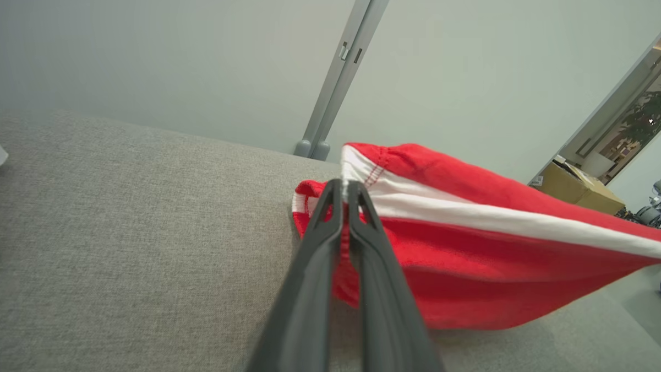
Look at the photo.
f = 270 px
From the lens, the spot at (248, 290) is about 18.7 cm away.
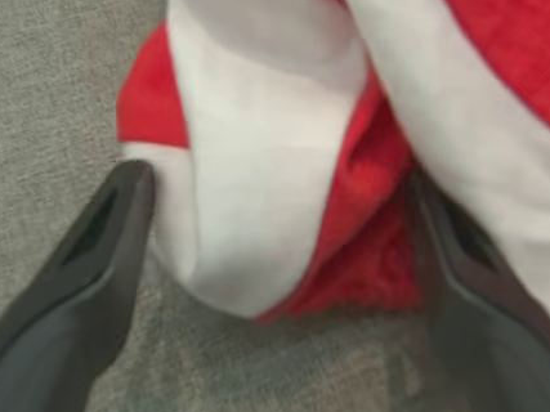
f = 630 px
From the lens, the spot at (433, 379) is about 12.0 cm away.
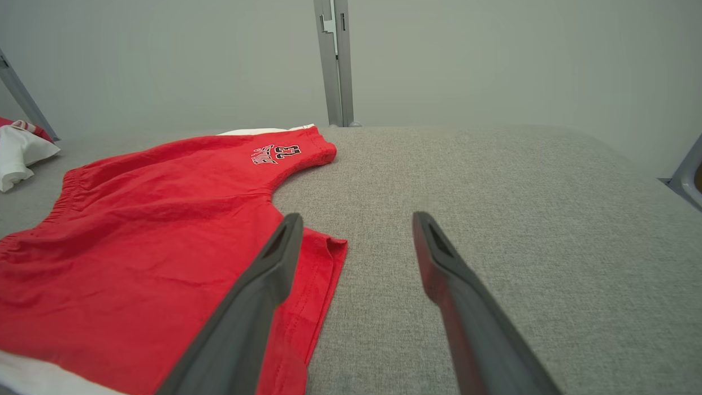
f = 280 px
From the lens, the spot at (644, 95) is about 63.5 cm away.
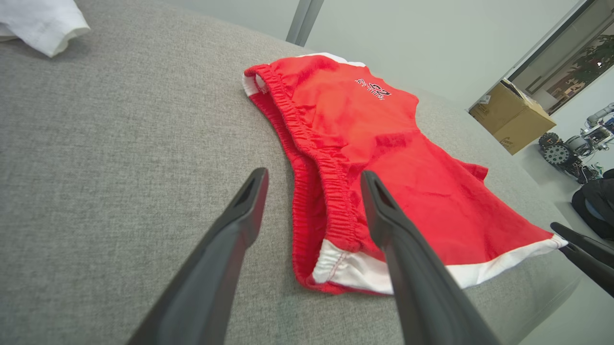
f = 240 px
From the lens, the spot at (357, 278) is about 14.3 cm away.
